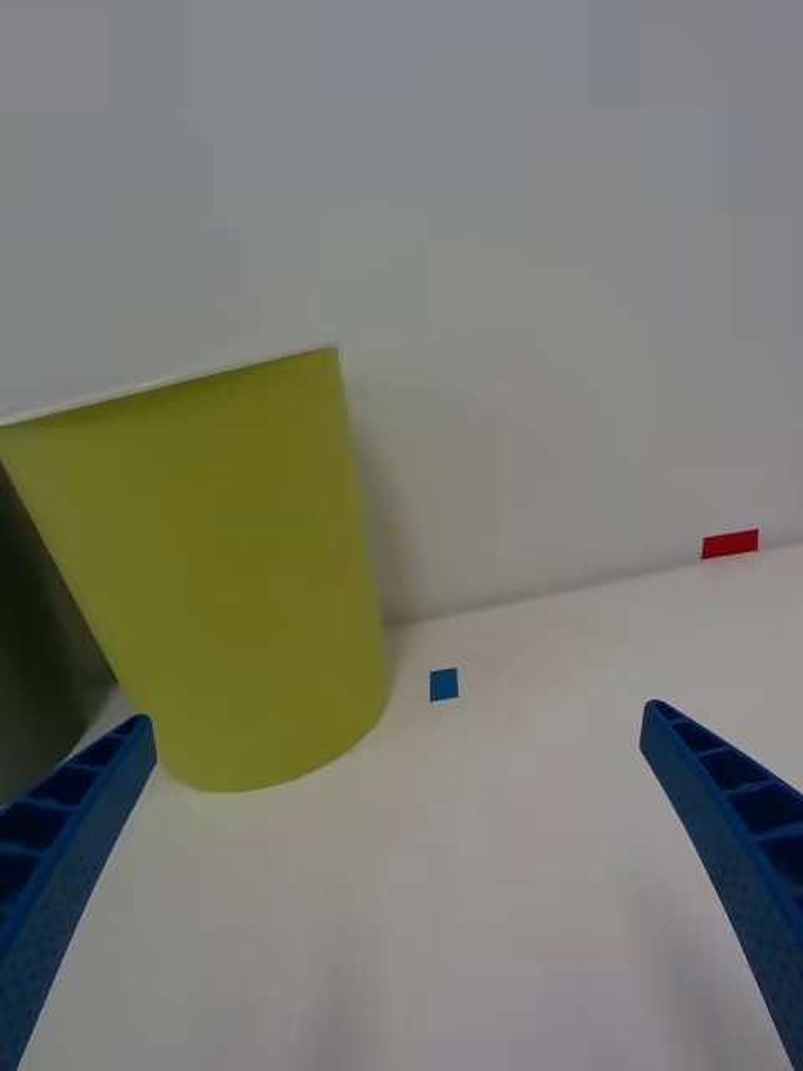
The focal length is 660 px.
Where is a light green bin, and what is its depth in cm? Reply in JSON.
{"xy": [218, 578], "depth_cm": 32.7}
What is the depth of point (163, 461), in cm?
29.7
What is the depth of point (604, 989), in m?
0.227
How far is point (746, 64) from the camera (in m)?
0.413
